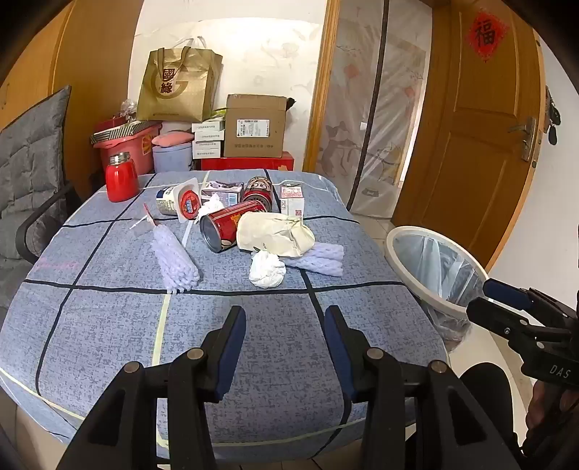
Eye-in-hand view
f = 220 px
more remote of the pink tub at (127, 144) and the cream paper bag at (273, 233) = pink tub
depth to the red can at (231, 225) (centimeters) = 26.9
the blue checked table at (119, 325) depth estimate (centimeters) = 16.6
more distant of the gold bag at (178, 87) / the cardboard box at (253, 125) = cardboard box
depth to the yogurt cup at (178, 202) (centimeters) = 31.0
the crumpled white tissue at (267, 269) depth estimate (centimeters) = 23.1
